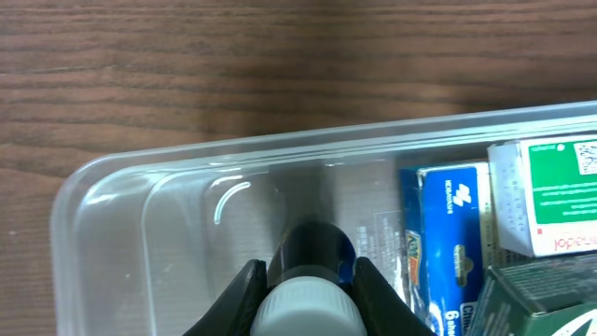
**Question:** With the white cap seen at (x=308, y=301) as zero, what's the depth of the container wall seen at (x=104, y=177)?
**Answer:** 11.1 cm, approximately.

**Question:** With the blue box seen at (x=453, y=233) as zero, what's the depth of point (x=519, y=93)?
**Answer:** 3.4 cm, approximately.

**Question:** Estimate how far from the lens point (x=336, y=125) is.
**Answer:** 18.2 cm or so.

